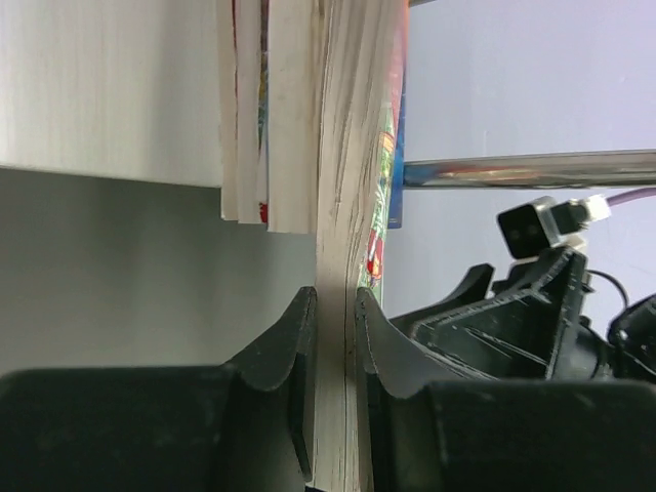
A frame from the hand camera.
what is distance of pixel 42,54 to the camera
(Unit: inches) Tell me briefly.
Pixel 42,54 is at a depth of 7.4 in.
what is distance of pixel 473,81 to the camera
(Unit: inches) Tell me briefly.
Pixel 473,81 is at a depth of 24.5 in.
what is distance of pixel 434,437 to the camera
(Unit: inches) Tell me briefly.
Pixel 434,437 is at a depth of 1.3 in.
